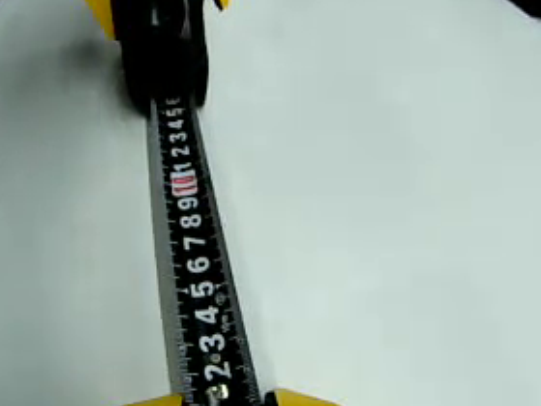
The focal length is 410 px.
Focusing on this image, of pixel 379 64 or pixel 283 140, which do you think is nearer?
pixel 283 140

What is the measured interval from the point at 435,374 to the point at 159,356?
10.1cm

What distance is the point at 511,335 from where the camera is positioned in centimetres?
14.2

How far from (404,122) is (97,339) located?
0.184 m

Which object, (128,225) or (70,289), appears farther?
(128,225)

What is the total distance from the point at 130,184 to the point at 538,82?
0.298 m

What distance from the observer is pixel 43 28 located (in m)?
0.286

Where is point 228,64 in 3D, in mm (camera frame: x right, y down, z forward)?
(-25, -85, 242)

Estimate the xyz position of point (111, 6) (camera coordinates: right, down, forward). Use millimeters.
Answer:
(-83, -106, 190)

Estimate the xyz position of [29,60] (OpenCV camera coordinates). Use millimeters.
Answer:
(-176, -106, 252)

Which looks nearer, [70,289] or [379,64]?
[70,289]

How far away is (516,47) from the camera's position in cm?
29.1

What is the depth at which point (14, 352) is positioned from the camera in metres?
0.128

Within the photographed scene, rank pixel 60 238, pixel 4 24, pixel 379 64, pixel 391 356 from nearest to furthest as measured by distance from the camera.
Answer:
pixel 391 356 < pixel 60 238 < pixel 379 64 < pixel 4 24

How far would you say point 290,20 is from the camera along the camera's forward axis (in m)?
0.278

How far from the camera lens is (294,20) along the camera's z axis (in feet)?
0.918

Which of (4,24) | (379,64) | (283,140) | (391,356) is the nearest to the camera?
(391,356)

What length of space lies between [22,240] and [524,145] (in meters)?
0.275

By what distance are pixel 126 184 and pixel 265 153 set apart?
67 mm

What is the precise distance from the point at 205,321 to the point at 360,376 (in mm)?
58

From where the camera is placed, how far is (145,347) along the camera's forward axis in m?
0.136

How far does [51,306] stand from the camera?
0.142 meters

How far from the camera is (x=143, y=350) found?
5.30 inches
